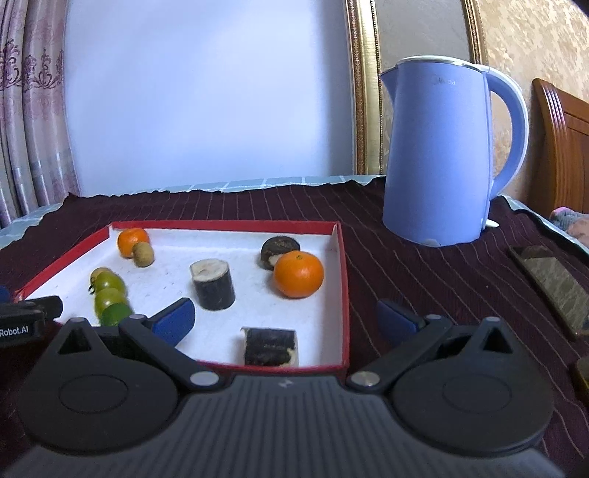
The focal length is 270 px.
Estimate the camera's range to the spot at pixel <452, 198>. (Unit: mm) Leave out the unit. 275
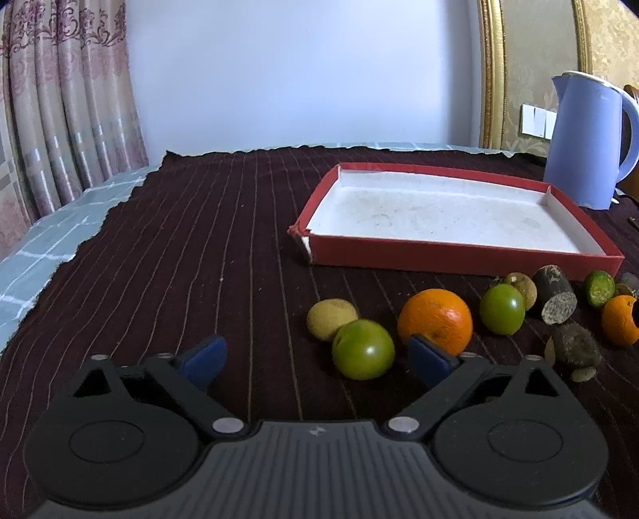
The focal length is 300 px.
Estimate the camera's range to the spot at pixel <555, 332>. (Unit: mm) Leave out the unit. 143
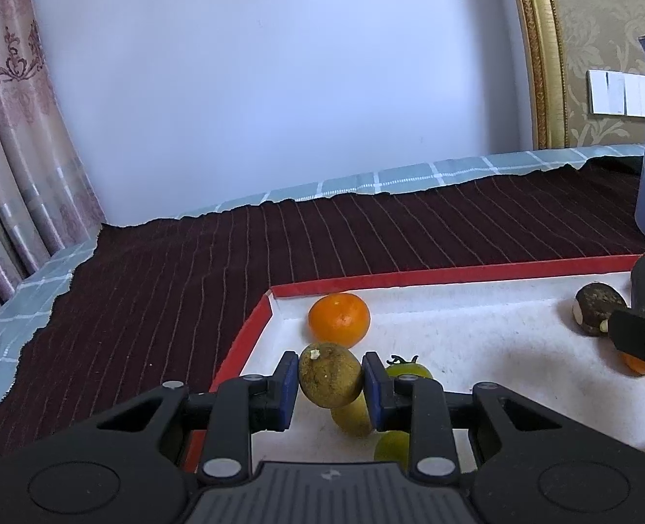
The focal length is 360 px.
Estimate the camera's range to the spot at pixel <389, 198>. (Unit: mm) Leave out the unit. 463
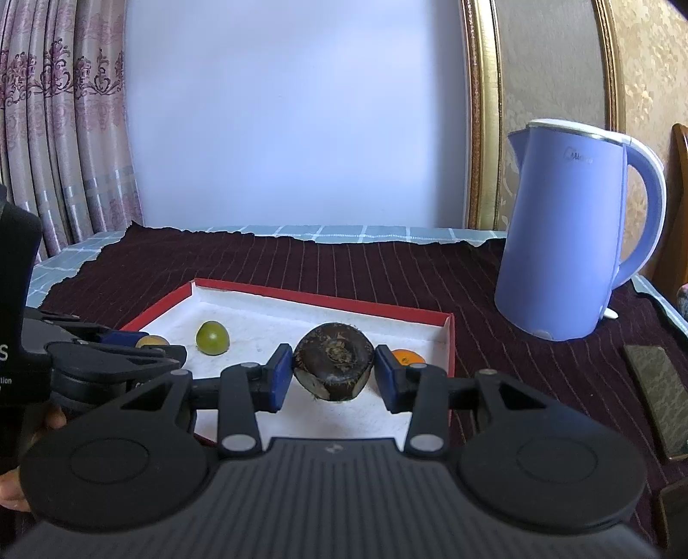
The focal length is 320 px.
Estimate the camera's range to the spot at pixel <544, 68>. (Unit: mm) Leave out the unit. 491
